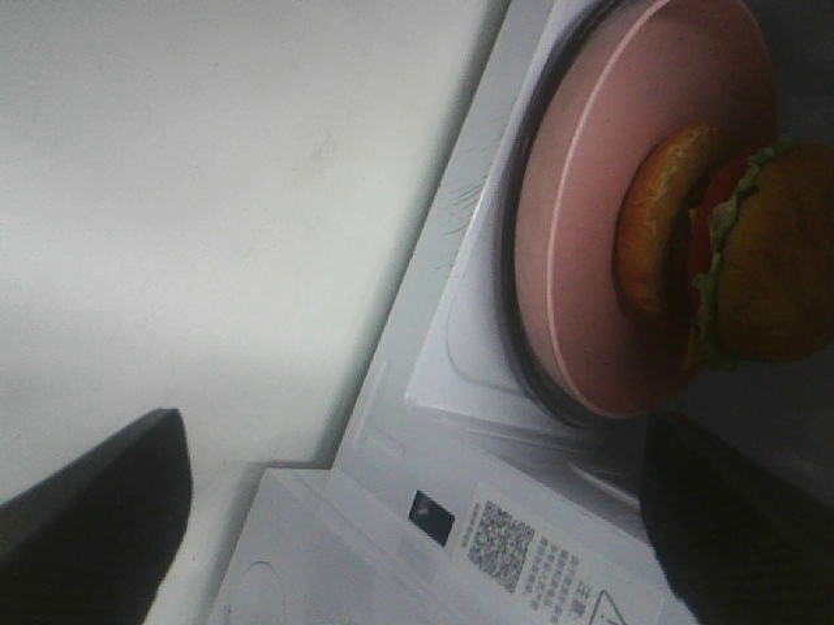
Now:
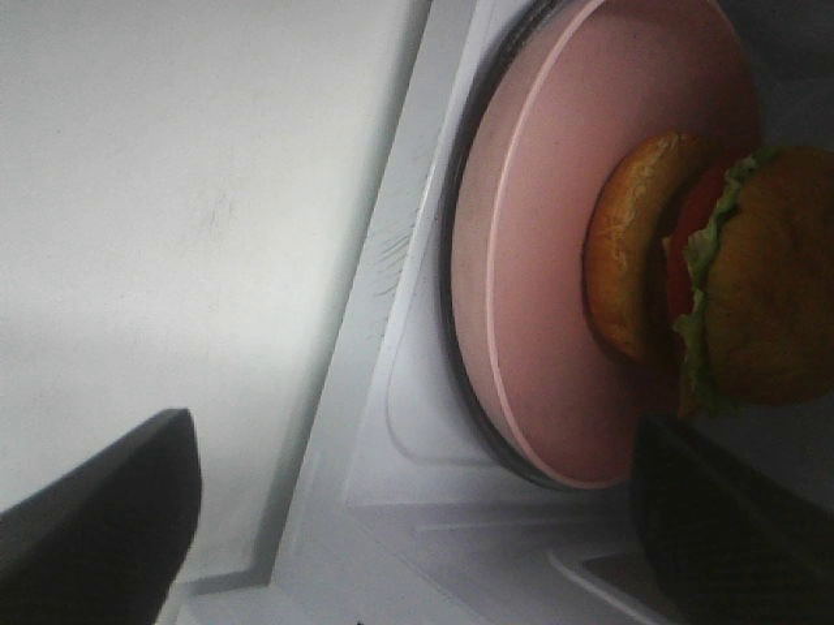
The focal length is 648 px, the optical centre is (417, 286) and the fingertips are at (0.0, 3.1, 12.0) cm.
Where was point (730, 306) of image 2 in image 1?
[741, 268]
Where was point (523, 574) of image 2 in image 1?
[551, 477]
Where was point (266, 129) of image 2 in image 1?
[369, 85]
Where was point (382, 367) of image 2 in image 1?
[448, 293]
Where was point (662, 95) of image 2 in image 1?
[699, 91]
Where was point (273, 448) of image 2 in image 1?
[338, 361]
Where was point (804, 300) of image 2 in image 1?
[804, 266]
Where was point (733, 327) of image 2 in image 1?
[741, 286]
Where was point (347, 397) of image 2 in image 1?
[416, 316]
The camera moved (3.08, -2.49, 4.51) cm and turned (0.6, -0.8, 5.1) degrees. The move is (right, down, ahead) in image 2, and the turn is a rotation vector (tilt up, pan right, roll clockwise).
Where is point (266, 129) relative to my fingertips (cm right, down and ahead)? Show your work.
Match in image 1: (369, 85)
Lens distortion: small
Corrected for the turn = (369, 85) rotated by (-0.6, 0.8, -5.1) degrees = (361, 97)
Shift in x = 361 − 266 = 95 px
Pixels from centre = 361 − 417 = -56 px
Depth = (focal length × move right − pixels from centre × move ahead) / shift = (648 × 3.08 − (-56) × 4.51) / 95 = (1995.84 − (-252.56)) / 95 = 2248.4 / 95 = 23.7 cm
Right of the camera = (x − centre x) × depth / focal length = (266 − 417) × 23.7 / 648 = -5.5 cm
Down from the camera = (y − centre y) × depth / focal length = (129 − 286) × 23.7 / 648 = -5.7 cm
Offset = (right, down, depth) − fingertips = (-5.5, -5.7, 23.7) − (0.0, 3.1, 12.0) = (-5.5, -8.8, 11.7) cm
Between the fingers? no
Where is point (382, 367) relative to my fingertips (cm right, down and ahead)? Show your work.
Match in image 1: (448, 293)
Lens distortion: small
Corrected for the turn = (448, 293) rotated by (-0.6, 0.8, -5.1) degrees = (458, 297)
Shift in x = 458 − 382 = 76 px
Pixels from centre = 458 − 417 = 41 px
Depth = (focal length × move right − pixels from centre × move ahead) / shift = (648 × 3.08 − 41 × 4.51) / 76 = (1995.84 − 184.91) / 76 = 1810.93 / 76 = 23.8 cm
Right of the camera = (x − centre x) × depth / focal length = (382 − 417) × 23.8 / 648 = -1.3 cm
Down from the camera = (y − centre y) × depth / focal length = (367 − 286) × 23.8 / 648 = 3.0 cm
Offset = (right, down, depth) − fingertips = (-1.3, 3.0, 23.8) − (0.0, 3.1, 12.0) = (-1.3, -0.1, 11.8) cm
Between the fingers? no
